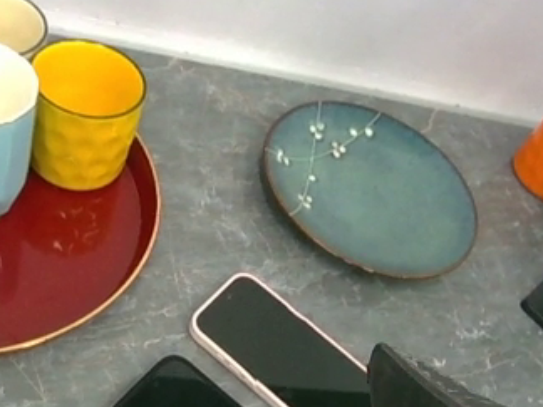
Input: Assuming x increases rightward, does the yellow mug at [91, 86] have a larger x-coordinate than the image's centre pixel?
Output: no
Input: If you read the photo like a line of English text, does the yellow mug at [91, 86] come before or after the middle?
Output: before
